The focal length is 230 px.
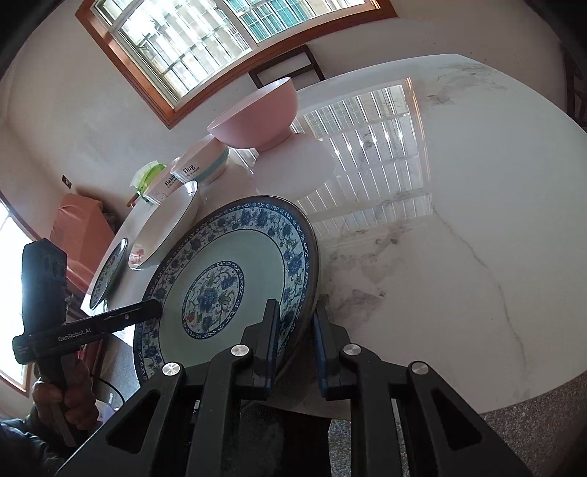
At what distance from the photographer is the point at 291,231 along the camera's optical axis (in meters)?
0.154

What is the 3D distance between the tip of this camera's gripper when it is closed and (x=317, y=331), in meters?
0.037

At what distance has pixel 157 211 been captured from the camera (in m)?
0.355

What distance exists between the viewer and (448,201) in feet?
0.409

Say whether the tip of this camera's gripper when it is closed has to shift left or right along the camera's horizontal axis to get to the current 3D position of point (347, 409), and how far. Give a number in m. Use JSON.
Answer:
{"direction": "right", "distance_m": 0.025}

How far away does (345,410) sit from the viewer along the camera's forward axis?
0.087 meters

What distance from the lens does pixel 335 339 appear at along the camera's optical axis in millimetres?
87

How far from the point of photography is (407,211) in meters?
0.138

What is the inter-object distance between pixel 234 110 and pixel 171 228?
0.759ft

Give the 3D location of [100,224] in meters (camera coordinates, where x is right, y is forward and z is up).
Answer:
(-2.042, 1.745, 0.269)

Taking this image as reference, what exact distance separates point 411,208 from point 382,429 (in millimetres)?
135

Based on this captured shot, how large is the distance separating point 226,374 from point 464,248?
0.438ft

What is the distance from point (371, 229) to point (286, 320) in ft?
0.265

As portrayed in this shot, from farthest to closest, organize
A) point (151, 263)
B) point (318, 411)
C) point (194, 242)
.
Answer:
point (151, 263)
point (194, 242)
point (318, 411)

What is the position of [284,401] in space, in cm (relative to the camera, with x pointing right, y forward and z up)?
(-0.4, 10.3, -8.3)

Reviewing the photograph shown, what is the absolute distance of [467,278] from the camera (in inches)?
3.67

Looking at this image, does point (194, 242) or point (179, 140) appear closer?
point (194, 242)

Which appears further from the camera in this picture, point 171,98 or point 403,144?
point 171,98

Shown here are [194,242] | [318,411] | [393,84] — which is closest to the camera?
[318,411]

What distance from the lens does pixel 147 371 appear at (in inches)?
5.30

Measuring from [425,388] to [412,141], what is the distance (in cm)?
20.6

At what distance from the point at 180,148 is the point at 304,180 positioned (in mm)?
1514

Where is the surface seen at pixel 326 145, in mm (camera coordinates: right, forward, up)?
(40, 245, 122)

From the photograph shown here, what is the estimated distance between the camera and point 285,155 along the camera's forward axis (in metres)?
0.279

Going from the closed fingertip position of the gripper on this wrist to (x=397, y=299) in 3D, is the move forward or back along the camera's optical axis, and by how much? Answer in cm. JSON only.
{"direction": "back", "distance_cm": 2.0}

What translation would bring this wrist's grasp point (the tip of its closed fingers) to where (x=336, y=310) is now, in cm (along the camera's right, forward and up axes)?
(2.4, -0.5, 0.1)

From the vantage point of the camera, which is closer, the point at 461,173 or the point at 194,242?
the point at 461,173
